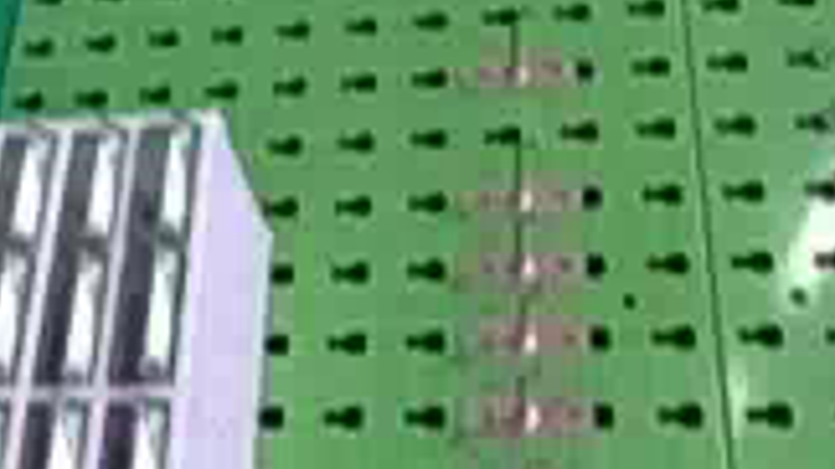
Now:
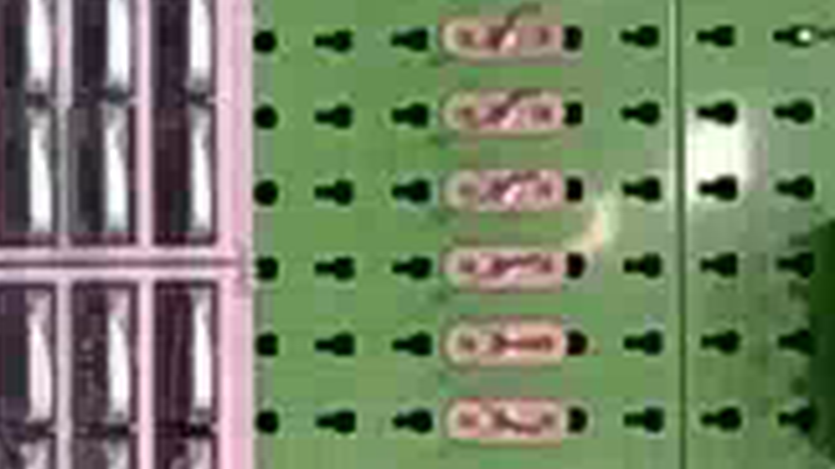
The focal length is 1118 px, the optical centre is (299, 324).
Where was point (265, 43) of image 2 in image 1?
out of view
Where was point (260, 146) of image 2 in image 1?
out of view
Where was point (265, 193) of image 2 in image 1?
out of view
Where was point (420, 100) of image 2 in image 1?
out of view
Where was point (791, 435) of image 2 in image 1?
out of view
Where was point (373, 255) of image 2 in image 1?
out of view
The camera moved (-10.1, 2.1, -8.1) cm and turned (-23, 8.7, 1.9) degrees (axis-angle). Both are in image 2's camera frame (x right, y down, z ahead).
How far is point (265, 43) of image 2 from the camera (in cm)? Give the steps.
Same point in image 1: out of view, so can't triangulate
Estimated depth ≈ 74.5 cm
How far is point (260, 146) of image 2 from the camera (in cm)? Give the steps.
Same point in image 1: out of view, so can't triangulate
Estimated depth ≈ 73.0 cm
